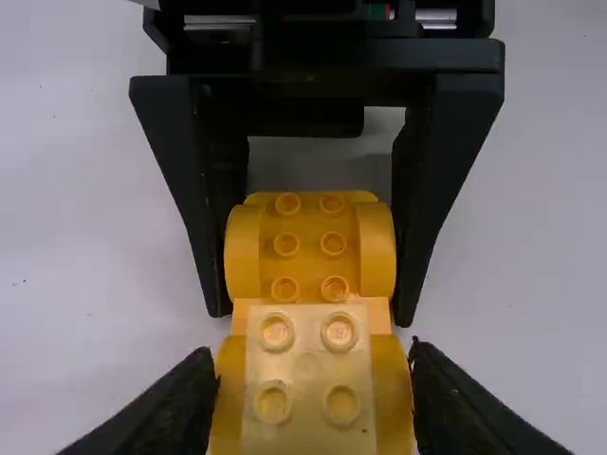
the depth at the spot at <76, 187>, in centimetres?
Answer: Maybe 17.1 centimetres.
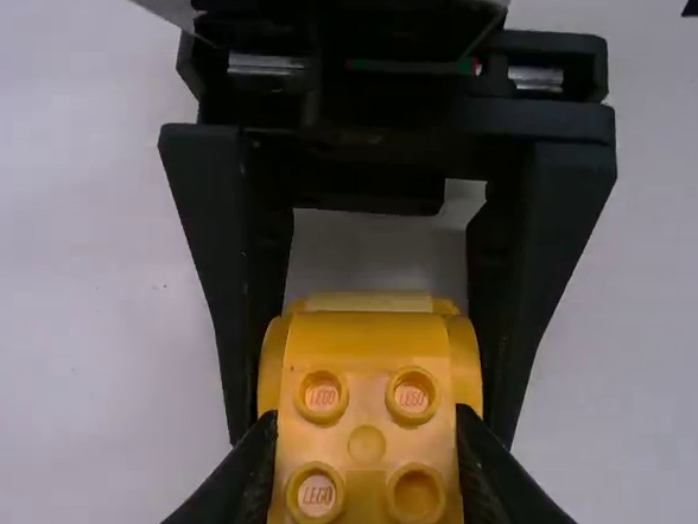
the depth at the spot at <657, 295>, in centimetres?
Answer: Maybe 14.8 centimetres.
